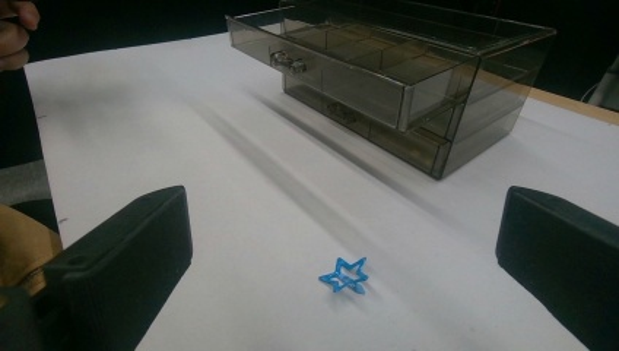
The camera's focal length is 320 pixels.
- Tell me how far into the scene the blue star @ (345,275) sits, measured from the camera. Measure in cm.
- 19.4cm
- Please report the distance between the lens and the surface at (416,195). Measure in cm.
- 25.2cm
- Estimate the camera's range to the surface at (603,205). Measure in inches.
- 9.7in
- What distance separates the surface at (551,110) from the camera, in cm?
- 37.7cm
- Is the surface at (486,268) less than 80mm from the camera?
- No
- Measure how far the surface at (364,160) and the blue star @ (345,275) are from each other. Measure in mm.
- 125mm
